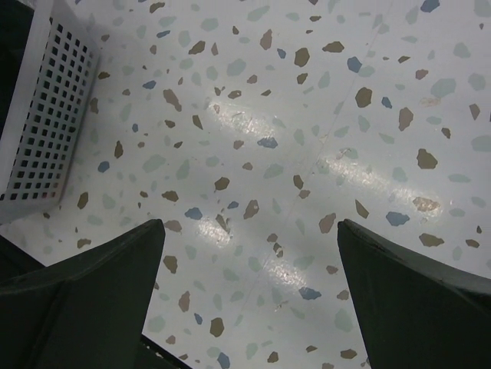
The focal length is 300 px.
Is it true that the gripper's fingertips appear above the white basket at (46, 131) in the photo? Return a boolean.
False.

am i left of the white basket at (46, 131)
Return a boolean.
False

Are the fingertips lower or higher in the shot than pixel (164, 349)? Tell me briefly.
In the shot, the fingertips appear higher than pixel (164, 349).

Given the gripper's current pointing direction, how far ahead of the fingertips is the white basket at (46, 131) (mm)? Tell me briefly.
Roughly 143 millimetres.

